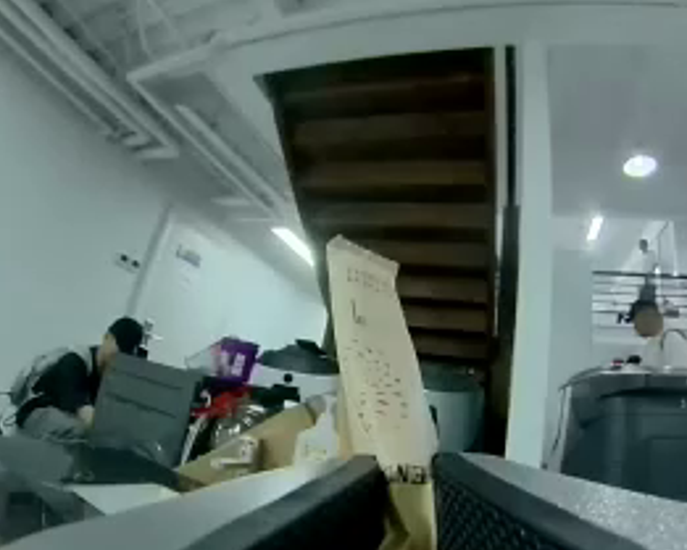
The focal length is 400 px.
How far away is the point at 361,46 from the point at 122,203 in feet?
7.435

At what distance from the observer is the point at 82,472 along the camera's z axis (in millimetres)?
873

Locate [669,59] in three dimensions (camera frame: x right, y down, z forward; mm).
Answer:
(2415, -1644, 2134)

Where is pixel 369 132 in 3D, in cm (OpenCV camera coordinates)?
(13.8, -82.3, 221.3)

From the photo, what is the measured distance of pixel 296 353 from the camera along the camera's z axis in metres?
2.164

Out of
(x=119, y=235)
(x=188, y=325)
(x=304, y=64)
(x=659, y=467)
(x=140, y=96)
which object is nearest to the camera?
(x=659, y=467)

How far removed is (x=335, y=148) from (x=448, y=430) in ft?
5.674

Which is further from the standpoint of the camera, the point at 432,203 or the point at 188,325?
the point at 188,325

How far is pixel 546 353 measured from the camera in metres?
1.034

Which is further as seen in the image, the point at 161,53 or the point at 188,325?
the point at 188,325

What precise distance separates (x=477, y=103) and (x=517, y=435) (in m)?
1.689

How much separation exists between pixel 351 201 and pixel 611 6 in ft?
6.225

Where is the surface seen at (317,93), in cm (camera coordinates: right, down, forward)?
(-17.3, -104.3, 217.5)

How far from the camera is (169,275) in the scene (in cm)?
343.8

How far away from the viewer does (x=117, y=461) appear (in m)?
1.058

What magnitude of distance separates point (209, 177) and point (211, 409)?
298.7 cm

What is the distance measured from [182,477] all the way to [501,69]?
2.049 meters

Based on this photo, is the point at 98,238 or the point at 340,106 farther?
the point at 98,238

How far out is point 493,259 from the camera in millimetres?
2366

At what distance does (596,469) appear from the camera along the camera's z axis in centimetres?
94.7

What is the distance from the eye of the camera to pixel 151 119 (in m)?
2.605

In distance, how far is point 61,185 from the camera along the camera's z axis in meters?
2.525

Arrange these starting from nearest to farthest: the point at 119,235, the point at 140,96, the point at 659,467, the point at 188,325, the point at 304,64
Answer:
the point at 659,467, the point at 304,64, the point at 140,96, the point at 119,235, the point at 188,325
